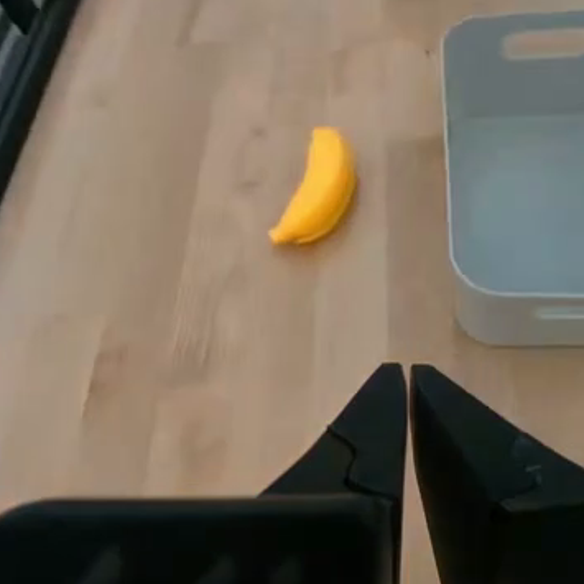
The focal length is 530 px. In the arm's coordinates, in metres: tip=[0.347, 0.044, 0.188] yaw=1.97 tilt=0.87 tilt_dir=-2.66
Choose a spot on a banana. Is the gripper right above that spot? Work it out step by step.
Banana: pixel (318, 204)
Spot straight below the gripper: (421, 518)
Error right in the picture ≈ -0.054 m
Error up in the picture ≈ 0.183 m
Picture right, in the arm's axes = (cos(yaw), sin(yaw)) = (cos(1.97), sin(1.97)) = (-0.389, 0.921)
Picture up, in the arm's axes = (-sin(yaw), cos(yaw)) = (-0.921, -0.389)
Move = error right × picture right + error up × picture up = -0.054 × (-0.389, 0.921) + 0.183 × (-0.921, -0.389) = (-0.148, -0.121) m
New position = tip + move = (0.347, 0.044) + (-0.148, -0.121) = (0.199, -0.077) m
Distance to move = √((-0.148)² + (-0.121)²) = 0.191 m
Lined up (within 0.02 m)? 0.191 ≥ 0.02, so no
